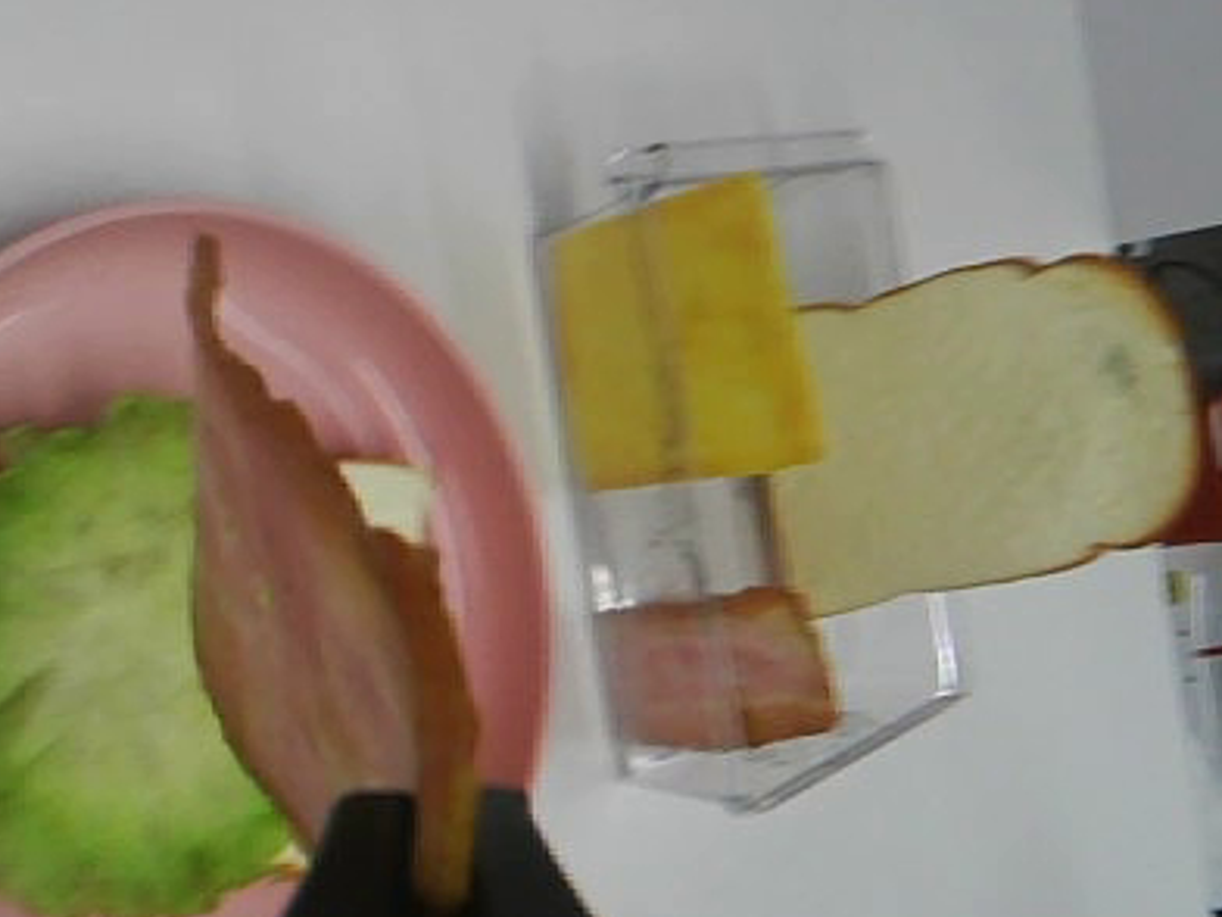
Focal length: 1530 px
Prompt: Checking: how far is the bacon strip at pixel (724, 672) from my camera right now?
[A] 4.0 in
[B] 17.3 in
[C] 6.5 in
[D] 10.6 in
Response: [B]

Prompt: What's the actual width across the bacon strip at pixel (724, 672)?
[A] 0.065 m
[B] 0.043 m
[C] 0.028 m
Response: [B]

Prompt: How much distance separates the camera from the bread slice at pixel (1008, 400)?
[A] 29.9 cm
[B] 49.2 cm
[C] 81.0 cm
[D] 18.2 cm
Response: [B]

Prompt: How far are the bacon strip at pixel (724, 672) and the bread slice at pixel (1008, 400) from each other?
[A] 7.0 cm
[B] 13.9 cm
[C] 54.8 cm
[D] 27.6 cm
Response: [B]

